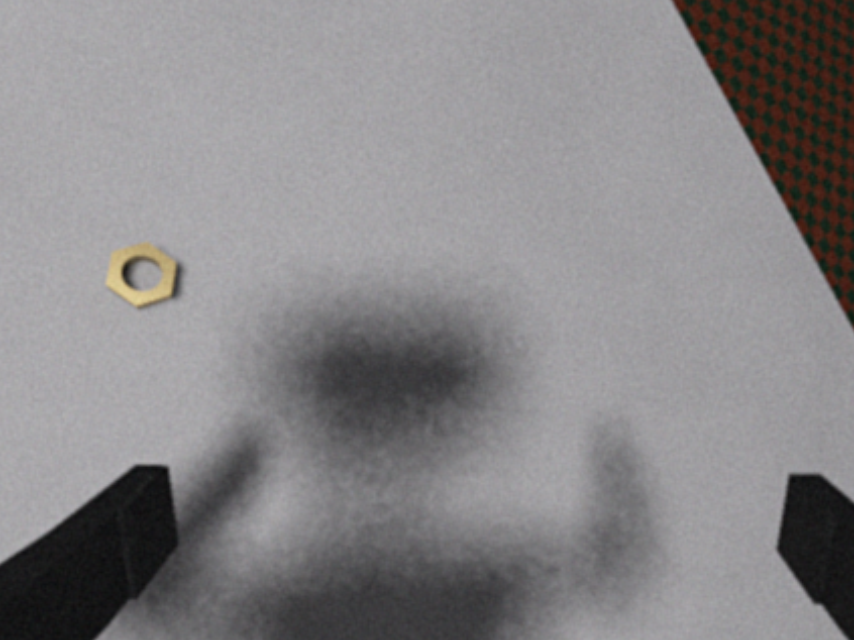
on the wrist cam picture how far up or down is the nut at <142, 255> from where the fingers aim
=> 3.1 cm up
For the next grasp on the nut at <142, 255>, shift left or shift right?
=> left
The nut at <142, 255>: still ahead of the fingertips after they advance 3.7 cm in the direction they face?
=> yes
What's the planar correction from the current tool axis to the spot at <243, 352>?
=> 7.3 cm left / 0.0 cm up
how far is the spot at <616, 378> away from the gripper tips
=> 14.8 cm
Measured only along the gripper's pointing direction, how far away from the fingertips is the spot at <243, 352>?
=> 8.9 cm
